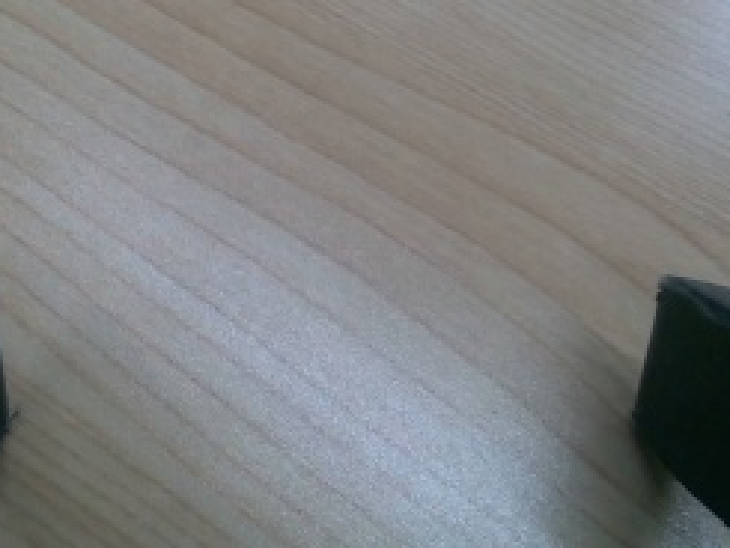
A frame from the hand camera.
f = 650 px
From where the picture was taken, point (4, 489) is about 86 mm away.
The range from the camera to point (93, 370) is 94 mm.
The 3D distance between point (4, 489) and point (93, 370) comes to 21 mm.
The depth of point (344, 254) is 109 mm.
